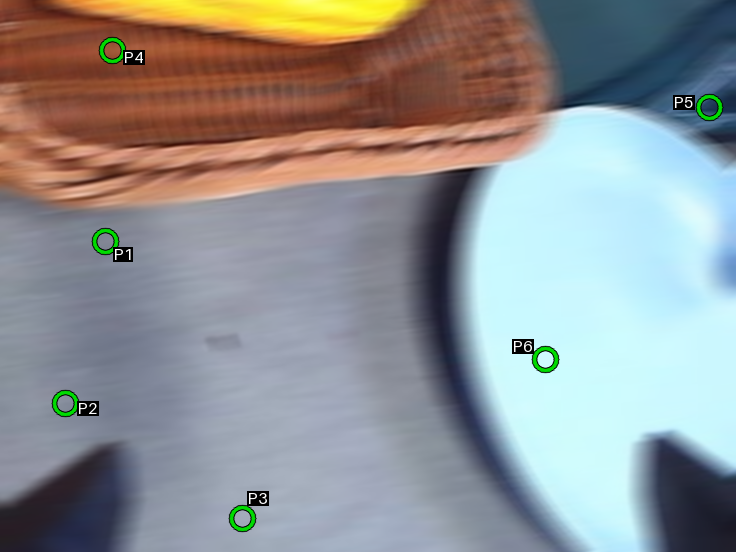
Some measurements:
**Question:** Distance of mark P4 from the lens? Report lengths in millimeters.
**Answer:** Approximately 313 millimetres

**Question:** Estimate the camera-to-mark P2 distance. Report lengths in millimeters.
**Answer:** Approximately 280 millimetres

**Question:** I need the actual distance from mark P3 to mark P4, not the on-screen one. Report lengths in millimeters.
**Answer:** Approximately 154 millimetres

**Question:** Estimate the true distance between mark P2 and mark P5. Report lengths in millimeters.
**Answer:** Approximately 345 millimetres

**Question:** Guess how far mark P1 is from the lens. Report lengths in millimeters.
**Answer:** Approximately 302 millimetres

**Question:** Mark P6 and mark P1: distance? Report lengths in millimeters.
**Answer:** Approximately 169 millimetres

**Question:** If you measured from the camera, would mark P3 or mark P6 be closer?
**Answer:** Mark P3

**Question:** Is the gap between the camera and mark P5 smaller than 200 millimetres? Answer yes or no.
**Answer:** No

